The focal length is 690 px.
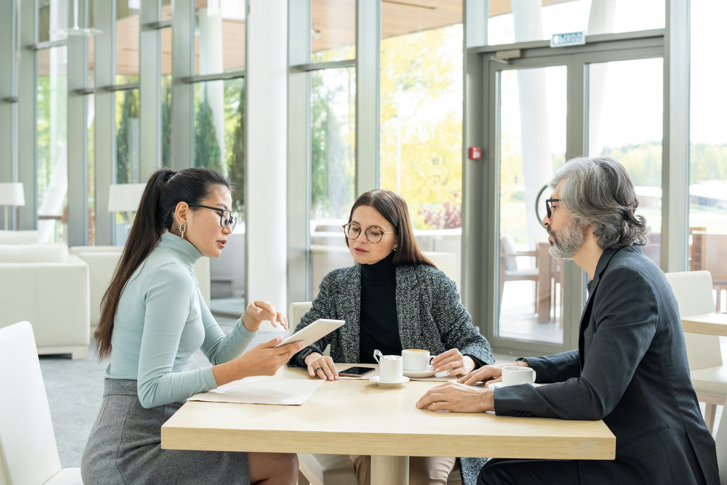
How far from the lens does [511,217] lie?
5.78 m

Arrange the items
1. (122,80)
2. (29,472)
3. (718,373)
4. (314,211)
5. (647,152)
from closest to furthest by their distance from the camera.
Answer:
1. (29,472)
2. (718,373)
3. (647,152)
4. (314,211)
5. (122,80)

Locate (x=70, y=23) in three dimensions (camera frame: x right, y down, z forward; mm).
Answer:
(-3857, -2887, 9094)

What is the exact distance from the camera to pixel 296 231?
7141 mm

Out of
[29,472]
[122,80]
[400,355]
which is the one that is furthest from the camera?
[122,80]

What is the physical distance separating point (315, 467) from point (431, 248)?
4.12 metres

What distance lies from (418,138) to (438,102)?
0.36 metres

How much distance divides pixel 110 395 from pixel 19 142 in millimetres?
10998

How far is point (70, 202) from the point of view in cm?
1024

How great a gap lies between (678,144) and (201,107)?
5.31m

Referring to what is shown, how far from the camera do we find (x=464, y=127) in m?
5.73

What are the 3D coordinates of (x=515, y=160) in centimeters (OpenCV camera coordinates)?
(126, -68, 573)

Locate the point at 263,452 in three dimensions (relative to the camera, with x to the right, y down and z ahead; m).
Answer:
(-0.24, 0.51, 1.68)

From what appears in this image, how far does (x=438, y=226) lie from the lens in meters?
6.16

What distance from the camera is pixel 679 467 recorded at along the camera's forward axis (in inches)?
63.5

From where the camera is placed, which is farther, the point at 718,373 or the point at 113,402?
the point at 718,373

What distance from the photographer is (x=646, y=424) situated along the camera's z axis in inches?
64.7

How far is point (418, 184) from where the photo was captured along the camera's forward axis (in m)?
6.27

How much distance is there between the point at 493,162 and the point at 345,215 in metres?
1.81

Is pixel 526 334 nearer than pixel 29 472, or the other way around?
pixel 29 472

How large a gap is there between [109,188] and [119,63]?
68.0 inches

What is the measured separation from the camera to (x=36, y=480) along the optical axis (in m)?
1.78

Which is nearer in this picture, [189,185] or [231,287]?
[189,185]
